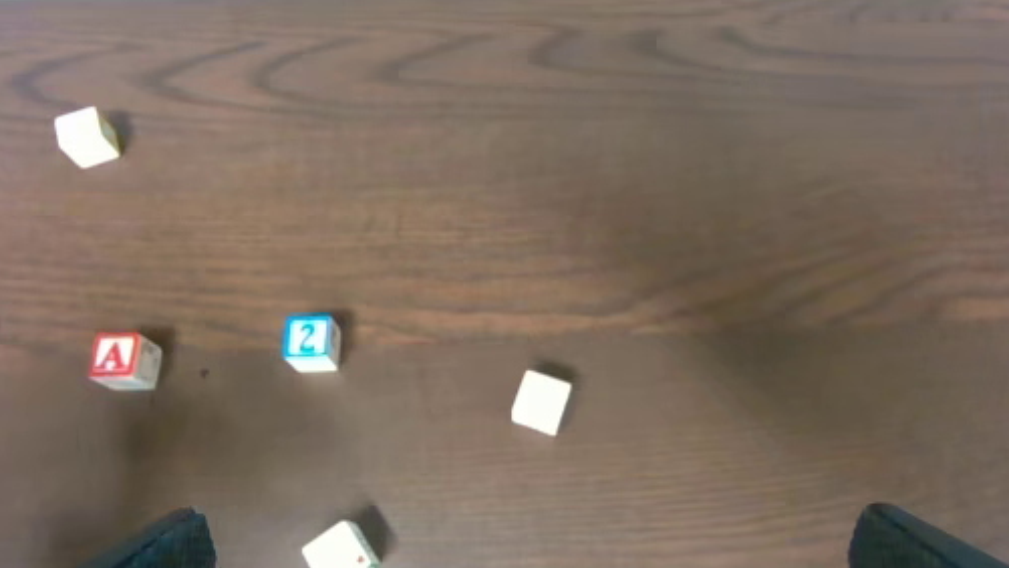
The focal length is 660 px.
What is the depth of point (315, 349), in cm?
42.9
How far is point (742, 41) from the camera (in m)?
0.574
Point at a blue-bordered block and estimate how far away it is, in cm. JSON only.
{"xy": [311, 343], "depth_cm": 43.0}
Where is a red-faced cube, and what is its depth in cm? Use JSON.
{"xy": [121, 363], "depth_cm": 42.5}
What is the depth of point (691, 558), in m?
0.410
